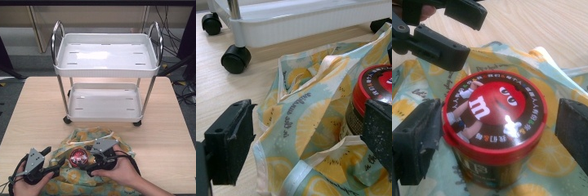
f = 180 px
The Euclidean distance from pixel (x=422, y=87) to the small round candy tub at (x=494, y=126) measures 7 cm.
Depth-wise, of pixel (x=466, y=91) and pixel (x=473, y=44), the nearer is pixel (x=466, y=91).
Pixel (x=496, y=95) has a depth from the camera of 11 cm.
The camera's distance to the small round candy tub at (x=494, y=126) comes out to 10 cm.
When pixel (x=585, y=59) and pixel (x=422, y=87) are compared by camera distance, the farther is pixel (x=585, y=59).
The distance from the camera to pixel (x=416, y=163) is 7 cm.
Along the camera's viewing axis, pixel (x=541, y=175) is 15 cm out.
